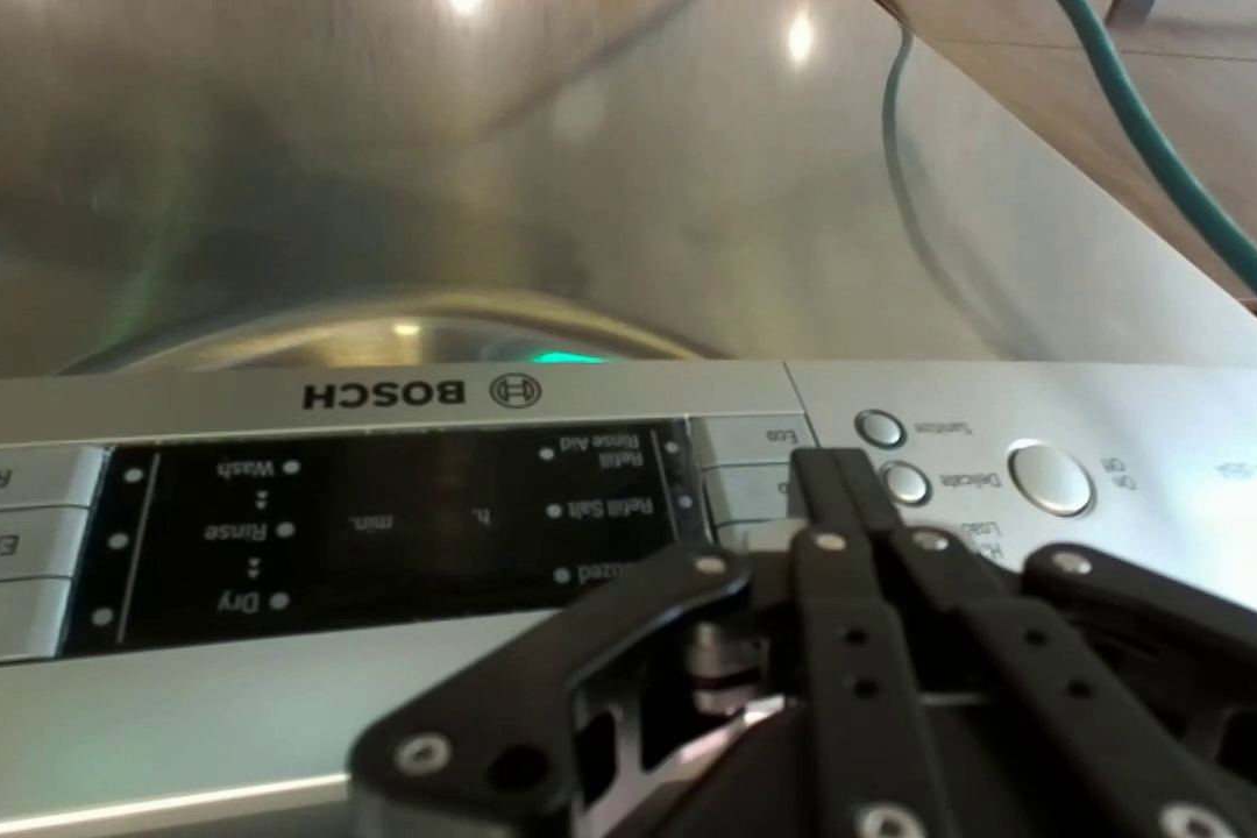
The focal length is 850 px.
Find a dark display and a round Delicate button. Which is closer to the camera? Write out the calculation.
Dark display: pixel (382, 527), depth ≈ 16.9 cm
Round Delicate button: pixel (904, 475), depth ≈ 20.1 cm
Comparison: 16.9 < 20.1
Answer: dark display
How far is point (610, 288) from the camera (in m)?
0.270
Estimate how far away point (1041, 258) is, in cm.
32.8
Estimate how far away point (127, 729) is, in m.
0.139
